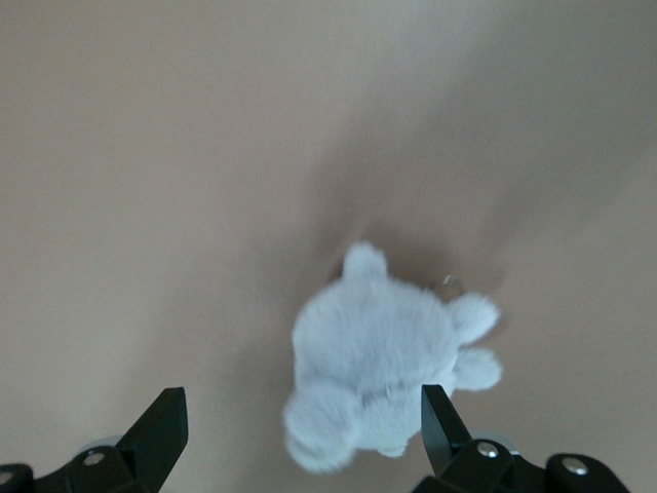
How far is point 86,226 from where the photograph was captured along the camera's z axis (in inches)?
9.93

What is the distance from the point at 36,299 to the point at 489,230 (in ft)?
0.98

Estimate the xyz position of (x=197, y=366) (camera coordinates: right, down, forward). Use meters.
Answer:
(-0.090, 0.080, 0.268)

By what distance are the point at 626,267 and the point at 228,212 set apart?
0.764 ft

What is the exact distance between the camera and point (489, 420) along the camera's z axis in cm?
25.6

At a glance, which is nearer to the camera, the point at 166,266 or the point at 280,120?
the point at 280,120

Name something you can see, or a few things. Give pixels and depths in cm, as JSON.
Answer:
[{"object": "white fluffy toy", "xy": [385, 359], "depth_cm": 19.4}]

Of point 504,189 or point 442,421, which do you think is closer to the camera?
point 442,421

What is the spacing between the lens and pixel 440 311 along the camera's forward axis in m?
0.21

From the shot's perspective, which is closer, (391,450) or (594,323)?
(391,450)

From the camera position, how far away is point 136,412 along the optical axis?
283 millimetres

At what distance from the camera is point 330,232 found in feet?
0.78

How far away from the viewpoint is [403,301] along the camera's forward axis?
20.4 cm

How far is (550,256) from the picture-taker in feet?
0.74

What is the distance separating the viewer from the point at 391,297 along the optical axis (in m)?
0.20

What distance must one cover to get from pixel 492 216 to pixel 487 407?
0.12m

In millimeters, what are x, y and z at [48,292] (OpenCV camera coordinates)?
(-192, 30, 267)

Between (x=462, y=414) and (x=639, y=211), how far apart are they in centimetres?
15.7
